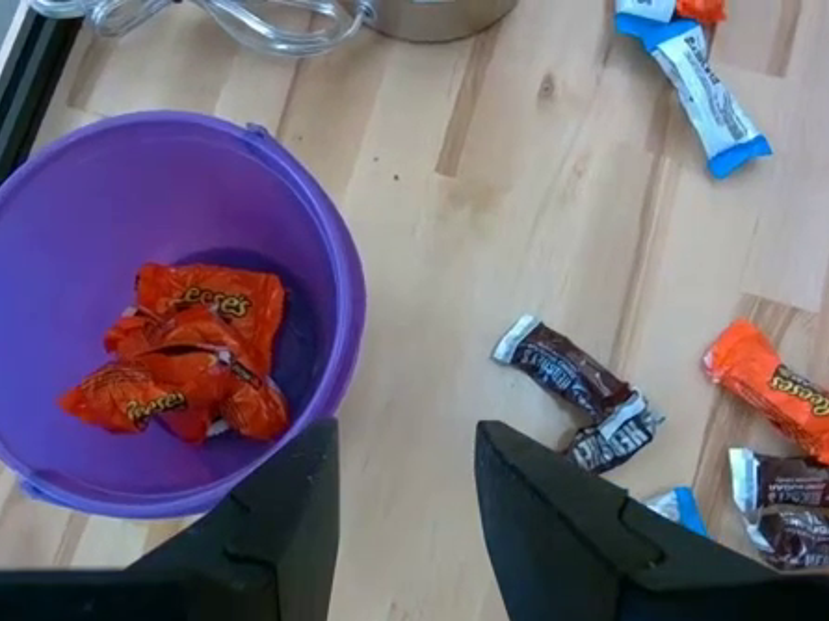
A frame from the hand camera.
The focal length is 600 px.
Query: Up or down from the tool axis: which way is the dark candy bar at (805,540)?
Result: Down
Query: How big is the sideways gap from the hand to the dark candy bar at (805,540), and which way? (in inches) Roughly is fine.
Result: Right by 8in
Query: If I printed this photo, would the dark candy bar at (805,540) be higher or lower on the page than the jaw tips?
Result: Lower
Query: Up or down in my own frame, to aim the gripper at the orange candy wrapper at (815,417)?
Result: Down
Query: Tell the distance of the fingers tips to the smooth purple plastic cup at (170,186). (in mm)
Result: Approx. 201mm
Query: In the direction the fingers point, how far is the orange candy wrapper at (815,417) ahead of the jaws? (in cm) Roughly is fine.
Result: Approx. 17cm
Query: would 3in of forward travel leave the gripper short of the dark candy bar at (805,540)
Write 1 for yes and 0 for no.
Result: 1
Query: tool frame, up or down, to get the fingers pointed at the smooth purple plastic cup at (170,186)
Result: Up
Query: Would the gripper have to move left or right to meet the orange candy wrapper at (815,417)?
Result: Right
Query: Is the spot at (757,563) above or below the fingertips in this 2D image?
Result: Below
